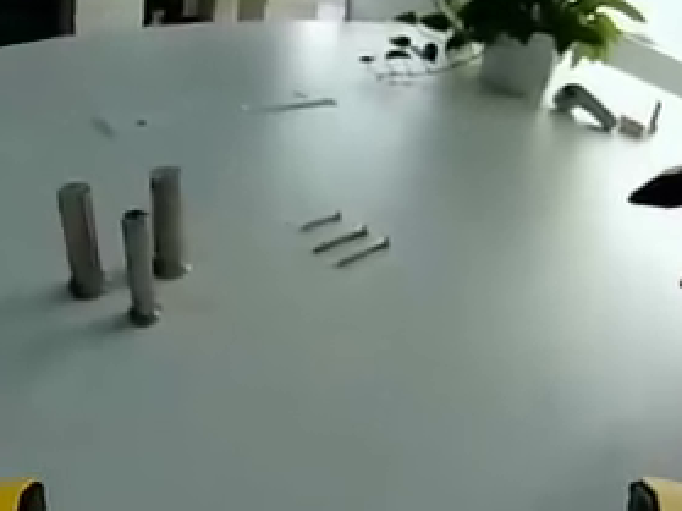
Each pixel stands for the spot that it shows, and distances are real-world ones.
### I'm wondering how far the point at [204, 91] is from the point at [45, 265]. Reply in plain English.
Just about 39.3 centimetres.

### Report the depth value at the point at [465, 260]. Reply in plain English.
About 36.8 centimetres.

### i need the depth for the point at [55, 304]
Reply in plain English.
I'd say 26.3 centimetres.

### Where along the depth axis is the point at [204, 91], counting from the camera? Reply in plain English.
Its depth is about 61.6 centimetres.

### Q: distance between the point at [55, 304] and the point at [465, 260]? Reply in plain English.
Just about 27.9 centimetres.

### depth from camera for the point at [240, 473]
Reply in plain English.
Roughly 20.0 centimetres from the viewpoint.

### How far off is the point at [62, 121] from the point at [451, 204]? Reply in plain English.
Around 41.6 centimetres, point to point.

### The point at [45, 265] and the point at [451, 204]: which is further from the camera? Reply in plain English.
The point at [451, 204] sits farther back.

